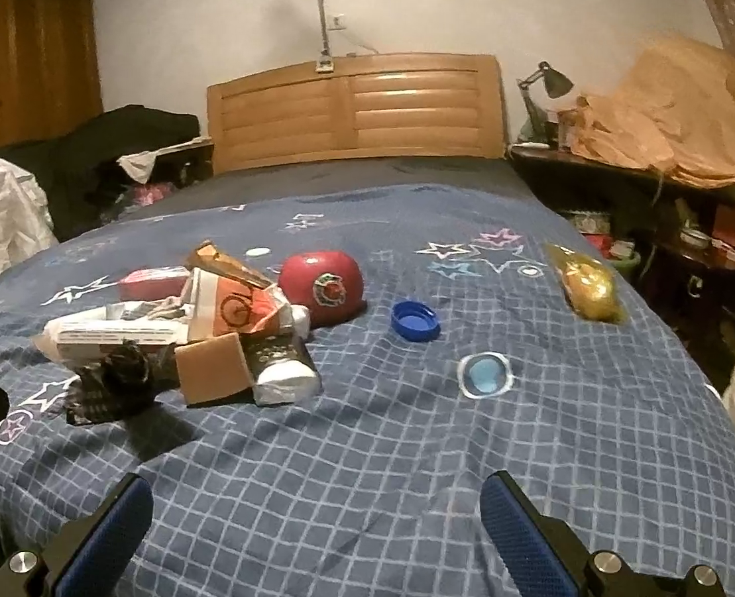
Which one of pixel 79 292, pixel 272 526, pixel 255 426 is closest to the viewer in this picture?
pixel 272 526

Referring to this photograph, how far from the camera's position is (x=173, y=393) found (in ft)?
0.880

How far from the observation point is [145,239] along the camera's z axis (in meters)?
0.847

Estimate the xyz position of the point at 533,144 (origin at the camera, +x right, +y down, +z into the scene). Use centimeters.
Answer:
(72.3, -67.9, 157.3)

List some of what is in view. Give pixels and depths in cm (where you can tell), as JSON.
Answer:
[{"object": "blue cap", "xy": [415, 320], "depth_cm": 34.7}, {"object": "cluttered side table", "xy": [675, 185]}, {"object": "round lid", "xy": [484, 374], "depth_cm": 24.8}, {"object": "yellow packet", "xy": [590, 288], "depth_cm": 32.9}, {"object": "headboard", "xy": [357, 112], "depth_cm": 181.5}]

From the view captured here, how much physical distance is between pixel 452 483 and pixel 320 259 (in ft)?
0.788

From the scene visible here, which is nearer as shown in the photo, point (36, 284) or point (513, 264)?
point (513, 264)

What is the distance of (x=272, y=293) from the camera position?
1.047 feet

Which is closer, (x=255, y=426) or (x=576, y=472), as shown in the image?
(x=576, y=472)

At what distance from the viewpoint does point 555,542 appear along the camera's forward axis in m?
0.072

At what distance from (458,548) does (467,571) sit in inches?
0.46

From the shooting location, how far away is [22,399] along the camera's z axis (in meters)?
0.258

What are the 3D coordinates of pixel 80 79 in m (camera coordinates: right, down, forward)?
(-1.675, -1.457, 1.796)

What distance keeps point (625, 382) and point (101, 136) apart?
2.270 metres

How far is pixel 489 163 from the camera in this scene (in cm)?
156.4

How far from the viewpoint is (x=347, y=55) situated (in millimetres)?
1758

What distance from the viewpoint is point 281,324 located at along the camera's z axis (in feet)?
1.018

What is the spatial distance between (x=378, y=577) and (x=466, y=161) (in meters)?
1.703
